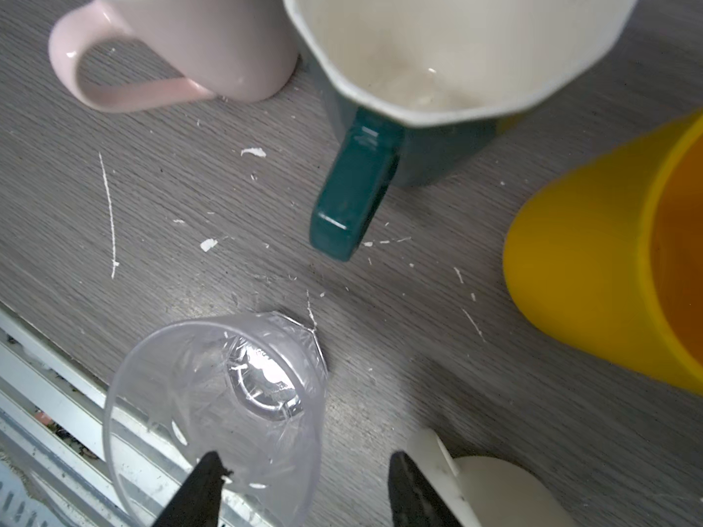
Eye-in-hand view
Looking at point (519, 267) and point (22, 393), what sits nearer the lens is point (519, 267).
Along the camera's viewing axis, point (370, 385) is 8 inches out.
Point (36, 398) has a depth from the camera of 8 inches.
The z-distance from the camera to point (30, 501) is 8 inches.
